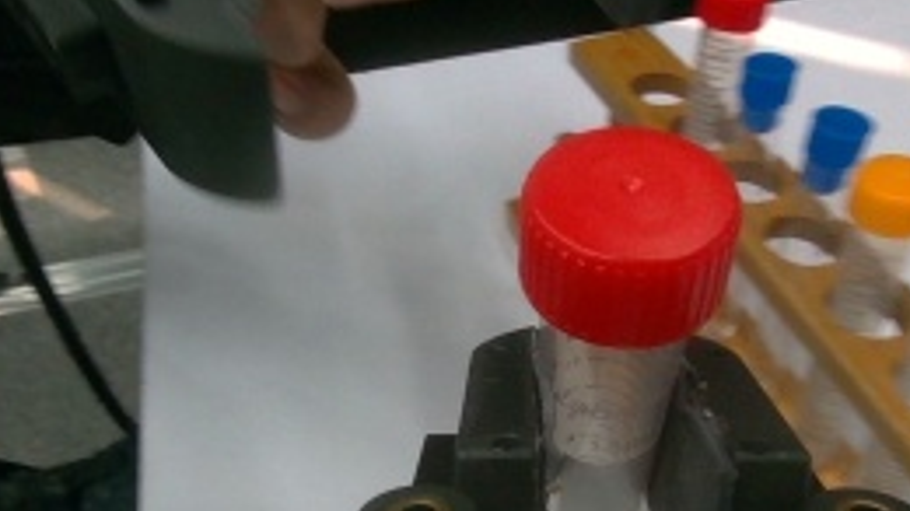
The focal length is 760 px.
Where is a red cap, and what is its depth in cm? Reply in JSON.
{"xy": [631, 201], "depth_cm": 5.8}
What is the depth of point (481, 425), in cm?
7.8
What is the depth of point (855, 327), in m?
0.206
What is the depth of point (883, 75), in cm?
43.8
